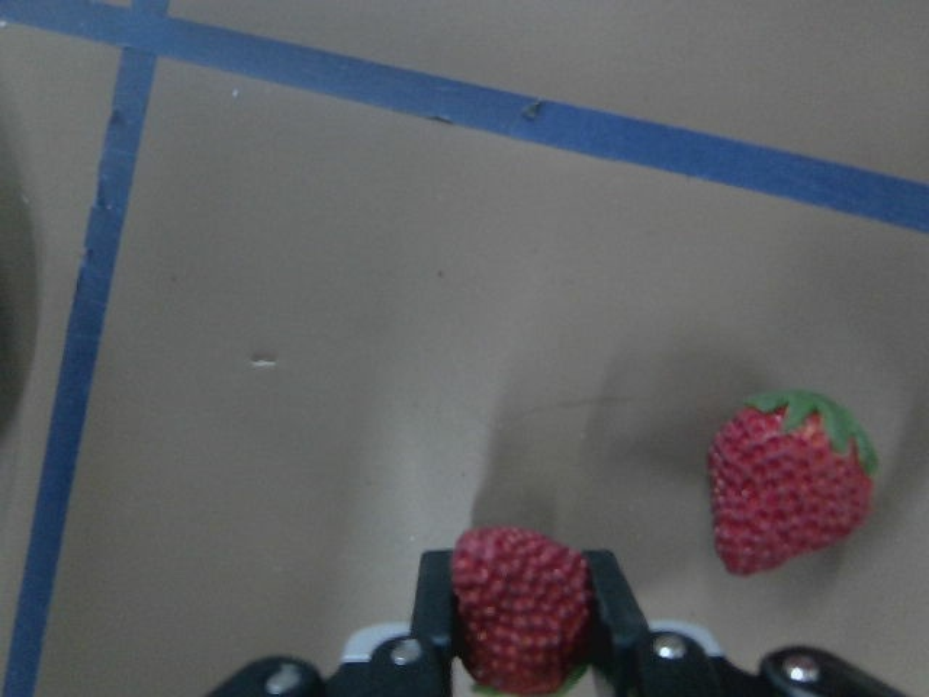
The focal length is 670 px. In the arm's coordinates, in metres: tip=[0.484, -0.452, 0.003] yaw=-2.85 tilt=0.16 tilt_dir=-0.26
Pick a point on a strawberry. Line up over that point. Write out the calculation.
Strawberry: at (791, 461)
Where the gripper would land: (517, 593)
Gap right in the image ≈ 0.055 m
Gap up in the image ≈ 0.037 m
Image right, in the arm's axes = (cos(yaw), sin(yaw)) = (cos(-2.85), sin(-2.85)) = (-0.958, -0.287)
Image up, in the arm's axes = (-sin(yaw), cos(yaw)) = (0.287, -0.958)
Move = gap right * image right + gap up * image up = 0.055 * (-0.958, -0.287) + 0.037 * (0.287, -0.958) = (-0.042, -0.051) m
Goal = tip + move = (0.484, -0.452) + (-0.042, -0.051) = (0.442, -0.503) m
Distance to move = sqrt((-0.042)^2 + (-0.051)^2) = 0.066 m
Already lined up (within 0.02 m)? 0.066 >= 0.02, so no
